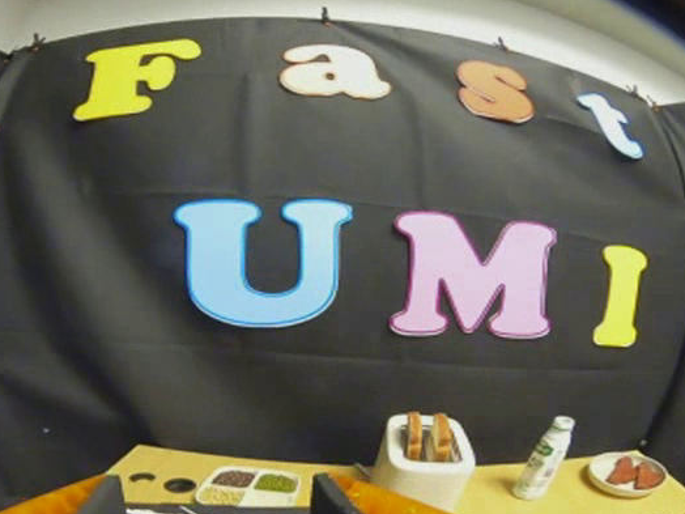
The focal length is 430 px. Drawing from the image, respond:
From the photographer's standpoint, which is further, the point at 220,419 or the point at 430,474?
the point at 220,419

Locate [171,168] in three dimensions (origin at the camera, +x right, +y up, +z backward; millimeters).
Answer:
(-333, 218, -788)

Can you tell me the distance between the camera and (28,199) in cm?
71.9

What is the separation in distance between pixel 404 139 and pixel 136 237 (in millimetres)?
595

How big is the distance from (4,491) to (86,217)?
0.901 m

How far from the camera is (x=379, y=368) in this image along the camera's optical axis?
33.05 inches

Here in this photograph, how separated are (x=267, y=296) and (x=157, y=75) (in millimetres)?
604

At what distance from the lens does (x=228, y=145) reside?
0.802 metres

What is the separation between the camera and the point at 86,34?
76.1 centimetres

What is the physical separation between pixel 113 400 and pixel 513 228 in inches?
38.45

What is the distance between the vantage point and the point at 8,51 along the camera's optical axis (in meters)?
0.737

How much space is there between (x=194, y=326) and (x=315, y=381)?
11.18 inches

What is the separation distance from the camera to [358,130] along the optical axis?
2.699ft

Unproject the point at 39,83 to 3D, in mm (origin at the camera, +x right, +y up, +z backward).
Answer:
(-661, 528, -735)

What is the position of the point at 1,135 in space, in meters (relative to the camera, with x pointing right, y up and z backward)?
(-0.764, 0.388, -0.720)

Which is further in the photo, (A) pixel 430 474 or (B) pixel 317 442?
(B) pixel 317 442

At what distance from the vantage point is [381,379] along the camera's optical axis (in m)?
0.841

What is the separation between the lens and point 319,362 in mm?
826

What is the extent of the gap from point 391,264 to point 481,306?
216 mm

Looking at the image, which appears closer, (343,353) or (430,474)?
(430,474)

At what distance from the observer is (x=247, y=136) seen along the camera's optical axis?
806mm
